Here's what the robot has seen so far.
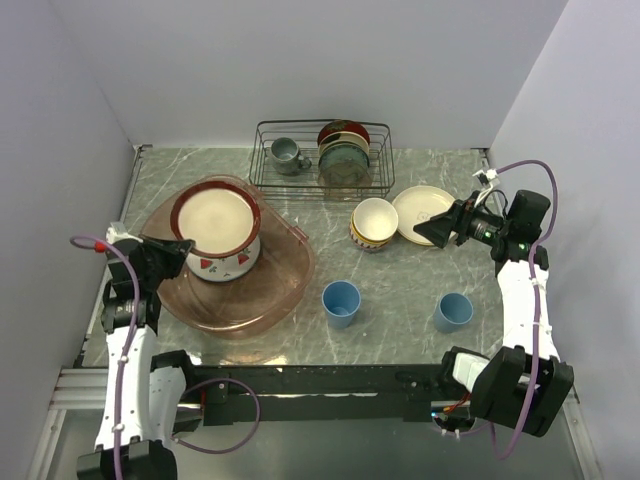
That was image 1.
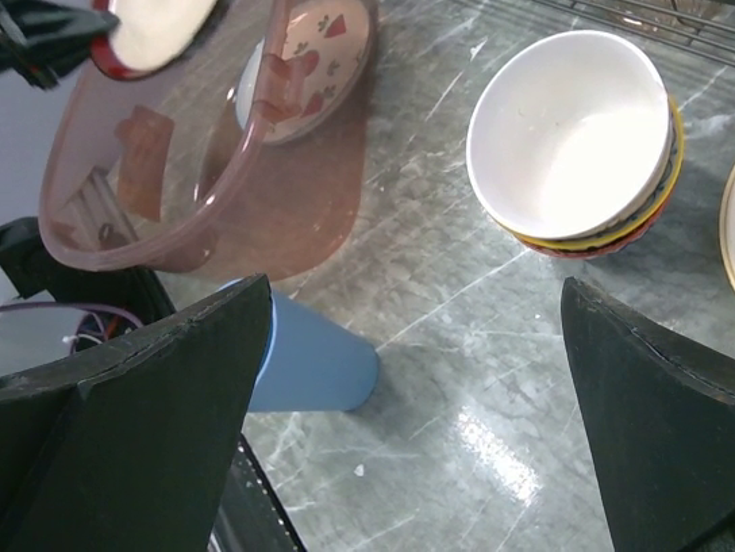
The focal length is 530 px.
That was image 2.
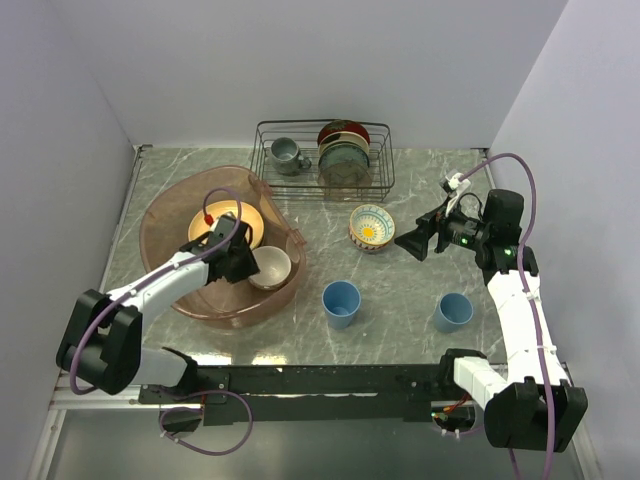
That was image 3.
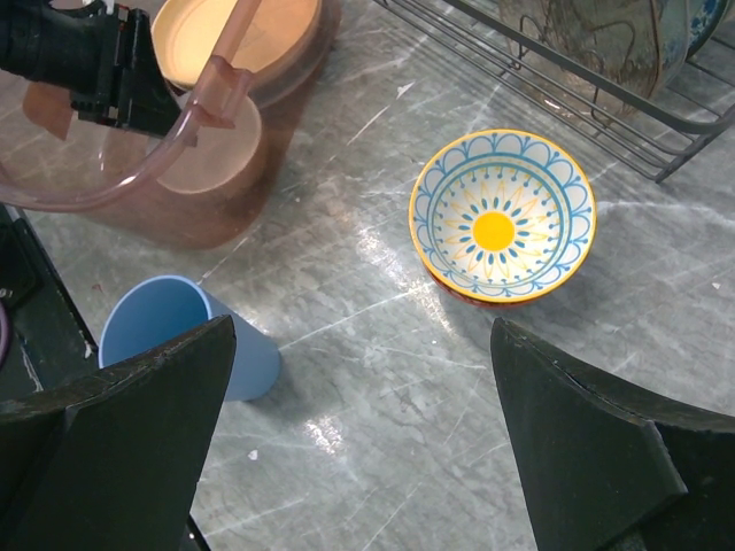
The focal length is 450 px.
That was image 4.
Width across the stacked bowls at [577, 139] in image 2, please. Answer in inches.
4.6 inches
